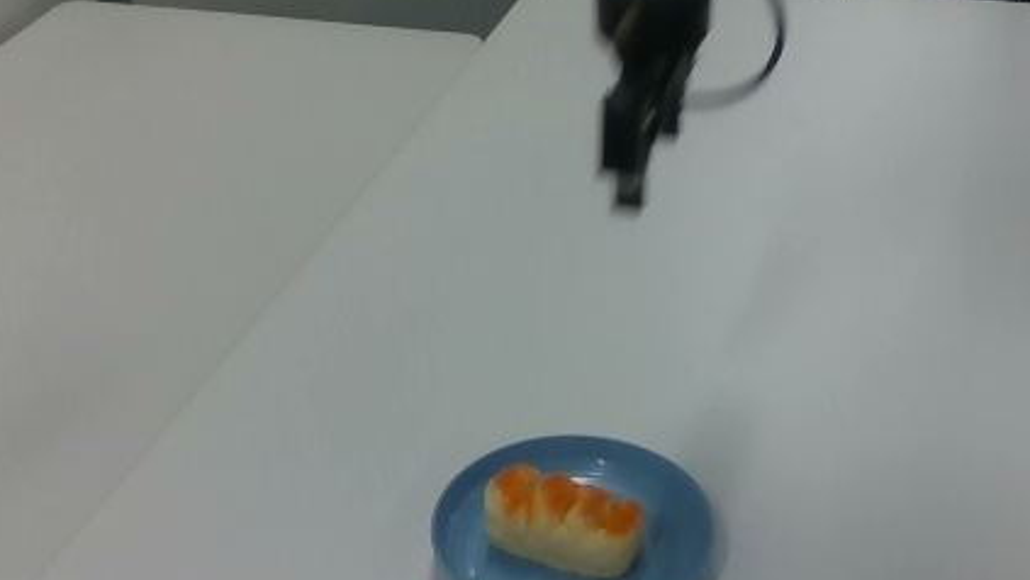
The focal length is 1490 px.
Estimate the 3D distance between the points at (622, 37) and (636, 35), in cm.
1.1
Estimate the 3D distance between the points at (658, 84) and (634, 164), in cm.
5.9
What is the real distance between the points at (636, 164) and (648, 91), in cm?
4.7
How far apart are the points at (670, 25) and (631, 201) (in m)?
0.126
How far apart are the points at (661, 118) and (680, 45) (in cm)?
5.5
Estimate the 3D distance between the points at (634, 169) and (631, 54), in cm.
7.2
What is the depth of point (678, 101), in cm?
104.8
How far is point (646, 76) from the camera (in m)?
0.947
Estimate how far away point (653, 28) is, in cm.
92.1
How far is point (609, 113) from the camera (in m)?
0.937
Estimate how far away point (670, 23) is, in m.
0.919
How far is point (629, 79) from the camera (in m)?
0.954
